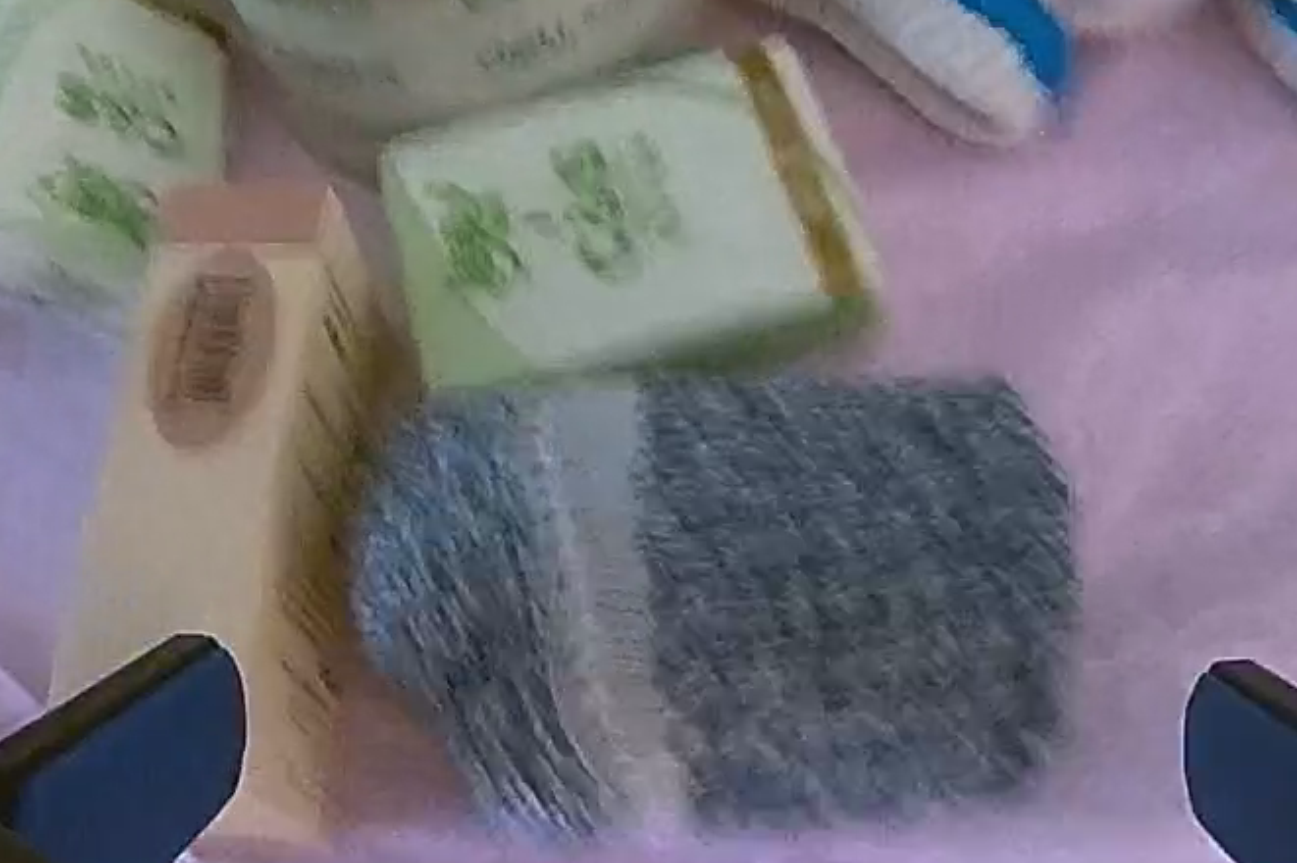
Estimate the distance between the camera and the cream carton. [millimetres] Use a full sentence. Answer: The z-distance from the camera to the cream carton is 165 millimeters.
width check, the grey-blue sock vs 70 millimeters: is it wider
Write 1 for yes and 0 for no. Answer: 0
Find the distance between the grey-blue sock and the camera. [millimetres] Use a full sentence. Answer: In this image, the depth of the grey-blue sock is roughly 152 millimeters.
